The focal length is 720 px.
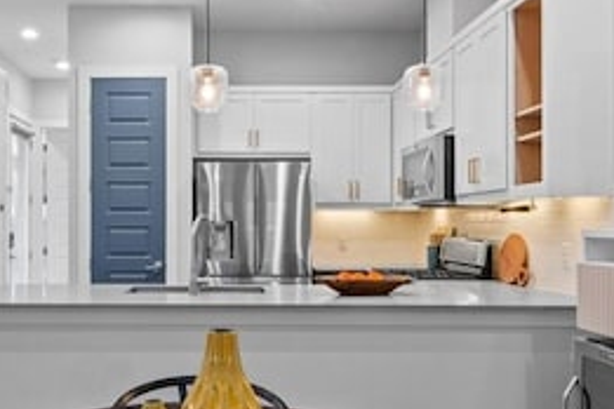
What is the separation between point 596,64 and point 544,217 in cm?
102

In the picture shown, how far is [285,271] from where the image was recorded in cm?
557

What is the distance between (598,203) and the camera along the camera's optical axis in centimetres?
353

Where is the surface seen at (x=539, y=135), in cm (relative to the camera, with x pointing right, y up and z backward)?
(106, 32, -350)

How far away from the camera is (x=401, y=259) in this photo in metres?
6.21

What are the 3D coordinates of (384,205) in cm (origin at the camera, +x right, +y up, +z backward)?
(60, -2, -591)

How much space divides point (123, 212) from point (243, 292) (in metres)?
2.19

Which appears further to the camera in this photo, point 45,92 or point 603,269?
point 45,92

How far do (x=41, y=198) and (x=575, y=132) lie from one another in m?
6.40

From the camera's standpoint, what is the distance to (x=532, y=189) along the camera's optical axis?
137 inches

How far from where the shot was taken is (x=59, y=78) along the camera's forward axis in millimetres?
8041

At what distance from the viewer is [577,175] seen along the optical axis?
131 inches

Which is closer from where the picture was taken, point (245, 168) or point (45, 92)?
point (245, 168)

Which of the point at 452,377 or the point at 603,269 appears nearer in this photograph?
the point at 603,269

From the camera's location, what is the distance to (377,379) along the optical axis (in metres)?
3.24

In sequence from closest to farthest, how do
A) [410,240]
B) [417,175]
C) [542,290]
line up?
[542,290] → [417,175] → [410,240]

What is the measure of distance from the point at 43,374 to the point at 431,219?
3.82m

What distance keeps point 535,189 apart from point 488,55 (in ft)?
2.86

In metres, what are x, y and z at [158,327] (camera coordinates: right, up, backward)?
(-0.67, -0.56, -3.15)

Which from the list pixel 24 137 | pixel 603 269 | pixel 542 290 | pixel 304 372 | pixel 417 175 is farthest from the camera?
pixel 24 137

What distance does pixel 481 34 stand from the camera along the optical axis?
405 centimetres

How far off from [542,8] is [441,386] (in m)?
1.77

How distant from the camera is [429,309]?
10.5 ft
